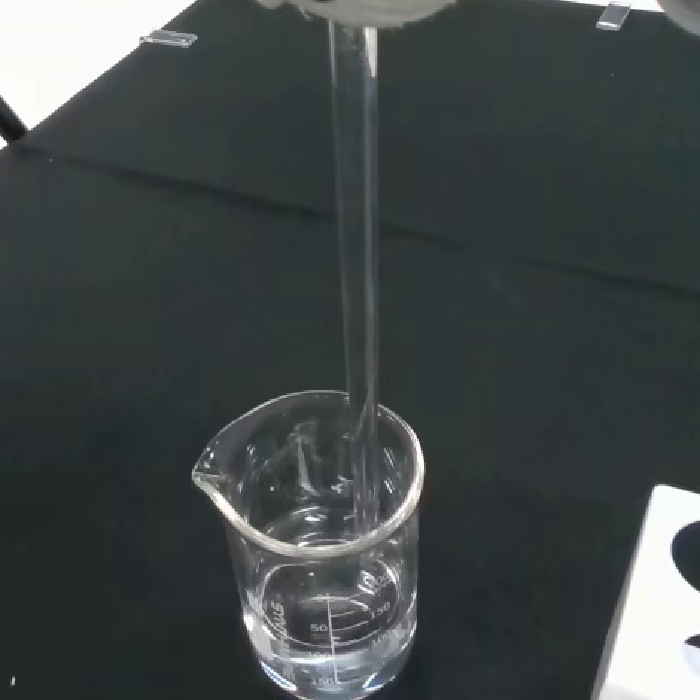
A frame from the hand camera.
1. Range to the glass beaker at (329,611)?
30.1cm
